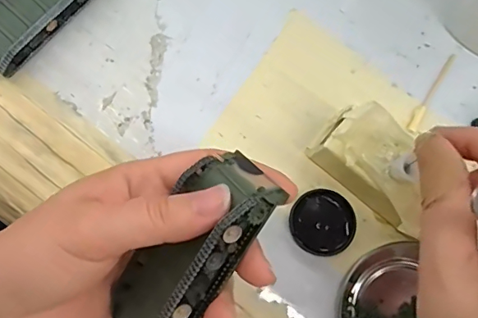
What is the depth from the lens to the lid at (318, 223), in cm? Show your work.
Edges: (288, 222), (356, 222)
Real size parallel to the image plane ~ 3.9 cm
Apparent size = 356 - 288 = 68 px
Focal length ~ 470 px
Depth = focal length * real size / apparent size = 470 * 3.9 / 68 = 27.0 cm
